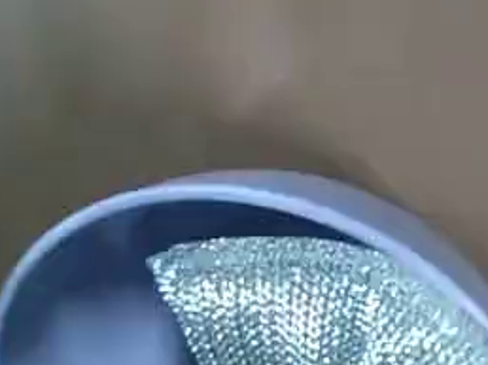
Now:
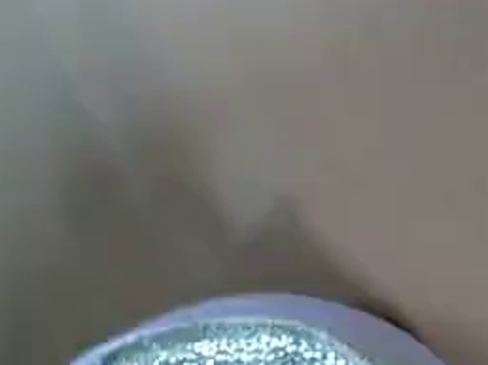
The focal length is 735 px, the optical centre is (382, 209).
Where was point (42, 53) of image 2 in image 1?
out of view
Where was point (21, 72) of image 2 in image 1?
out of view
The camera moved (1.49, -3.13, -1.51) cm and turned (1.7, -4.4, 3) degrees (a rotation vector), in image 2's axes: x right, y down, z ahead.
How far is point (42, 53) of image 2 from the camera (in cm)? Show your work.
In image 1: out of view, so can't triangulate
Depth by eye ~ 20.4 cm
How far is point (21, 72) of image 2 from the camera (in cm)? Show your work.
In image 1: out of view, so can't triangulate
Depth by eye ~ 20.9 cm
